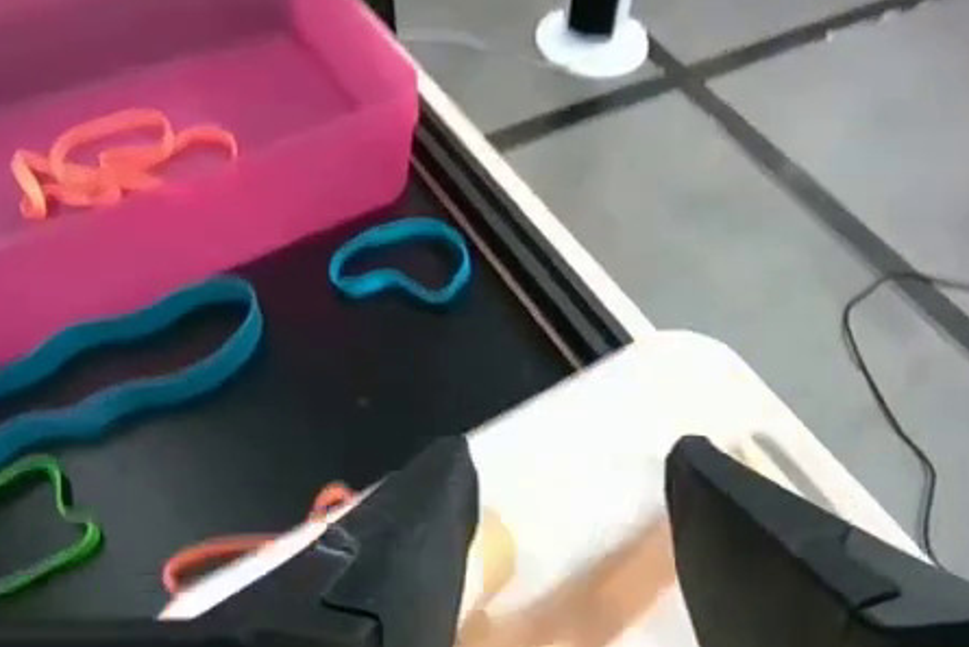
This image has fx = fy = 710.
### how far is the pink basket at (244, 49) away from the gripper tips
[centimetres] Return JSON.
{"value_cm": 41.7}

